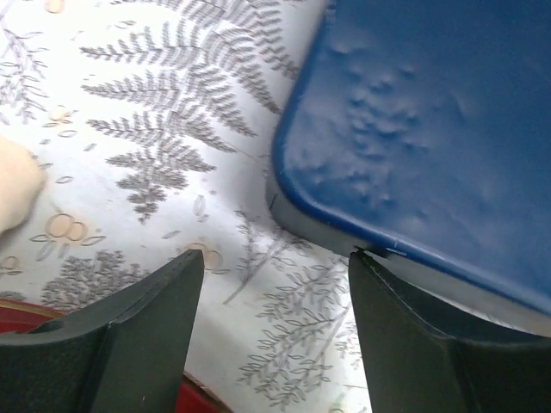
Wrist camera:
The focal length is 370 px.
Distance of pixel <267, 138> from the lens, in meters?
around 0.178 m
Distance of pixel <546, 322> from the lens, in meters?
around 0.119 m
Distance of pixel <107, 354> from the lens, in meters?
around 0.068 m
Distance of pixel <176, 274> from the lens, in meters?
around 0.114 m
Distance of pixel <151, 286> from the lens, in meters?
around 0.103 m
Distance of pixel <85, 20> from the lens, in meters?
around 0.181 m
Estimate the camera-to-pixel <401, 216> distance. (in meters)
around 0.113 m
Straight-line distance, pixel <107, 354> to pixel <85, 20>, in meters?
around 0.174 m
